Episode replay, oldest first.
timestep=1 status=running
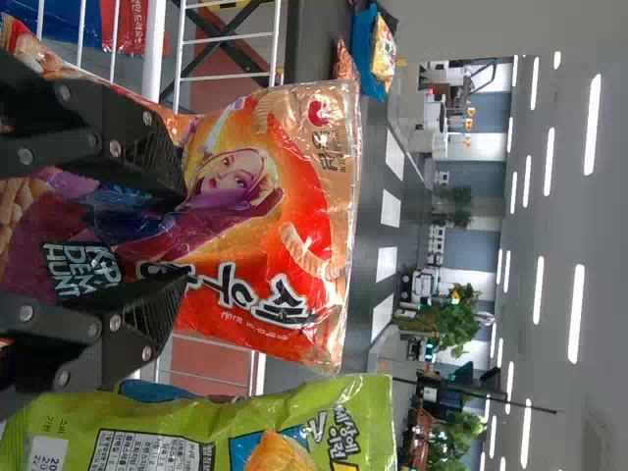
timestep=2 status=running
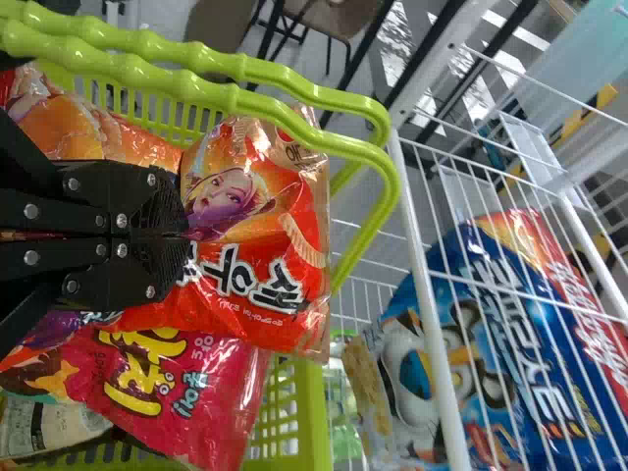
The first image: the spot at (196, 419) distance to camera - 20.7 centimeters
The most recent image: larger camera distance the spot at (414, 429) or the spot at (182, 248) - the spot at (414, 429)
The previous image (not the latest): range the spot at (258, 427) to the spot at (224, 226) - 11.8 centimeters
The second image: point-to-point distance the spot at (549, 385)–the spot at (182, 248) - 35.3 centimeters
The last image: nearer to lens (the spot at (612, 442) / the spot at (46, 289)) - the spot at (46, 289)
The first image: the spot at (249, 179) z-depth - 17.2 centimeters
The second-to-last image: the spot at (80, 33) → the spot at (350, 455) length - 31.7 centimeters
